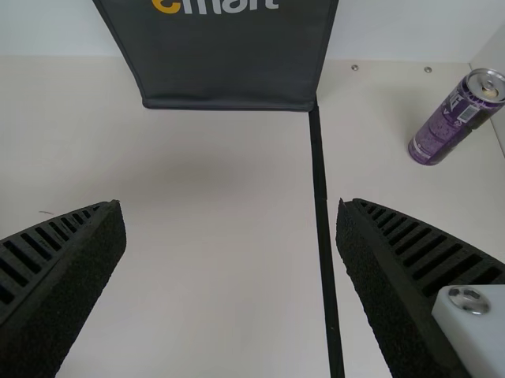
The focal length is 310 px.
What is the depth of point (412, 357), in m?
0.06
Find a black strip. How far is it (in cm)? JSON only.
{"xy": [318, 157], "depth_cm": 49.8}
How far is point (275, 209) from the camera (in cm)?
46.1
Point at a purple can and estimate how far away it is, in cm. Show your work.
Pixel: (477, 98)
Opposite edges: (443, 102), (472, 130)
Apparent size = √((472 − 443)² + (130 − 102)²) = 40 px
Actual size ≈ 5.2 cm
Depth = focal length × actual size / apparent size = 310 × 5.2 / 40 = 40.3 cm
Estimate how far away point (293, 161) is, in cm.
49.6
